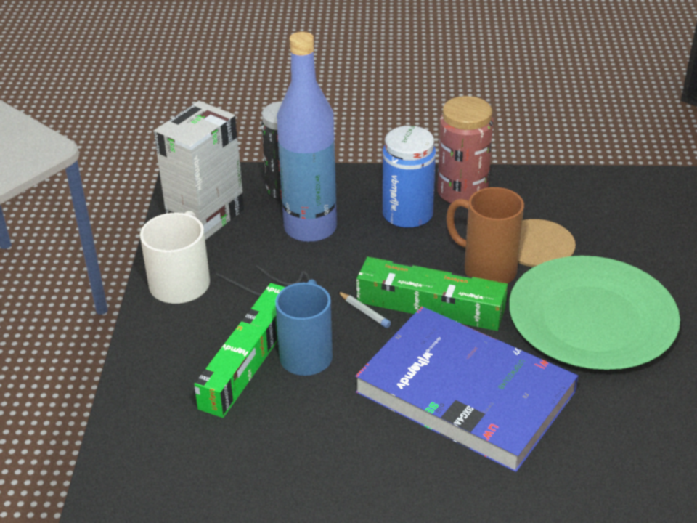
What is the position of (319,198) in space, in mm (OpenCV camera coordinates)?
(-40, -86, 1549)

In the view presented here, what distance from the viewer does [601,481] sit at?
125.8 cm

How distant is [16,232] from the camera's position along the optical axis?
2902mm

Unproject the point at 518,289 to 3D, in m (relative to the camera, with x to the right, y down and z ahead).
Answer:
(0.224, 0.037, 1.481)

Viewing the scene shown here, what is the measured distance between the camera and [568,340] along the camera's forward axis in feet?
4.678

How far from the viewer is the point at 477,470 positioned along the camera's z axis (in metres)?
1.273

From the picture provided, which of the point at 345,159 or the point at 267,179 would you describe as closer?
the point at 267,179

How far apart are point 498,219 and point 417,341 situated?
0.192 meters

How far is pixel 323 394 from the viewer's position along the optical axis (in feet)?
4.481

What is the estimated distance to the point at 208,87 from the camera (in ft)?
11.277

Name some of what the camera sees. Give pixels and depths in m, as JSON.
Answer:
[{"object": "coaster", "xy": [544, 242], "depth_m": 1.577}]

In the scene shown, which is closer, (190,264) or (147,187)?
(190,264)

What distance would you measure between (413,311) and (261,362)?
212 millimetres

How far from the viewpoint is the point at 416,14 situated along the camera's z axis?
377.4 cm

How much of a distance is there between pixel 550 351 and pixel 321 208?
382mm

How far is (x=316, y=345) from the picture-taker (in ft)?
4.473

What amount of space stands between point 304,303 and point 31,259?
159.9 cm
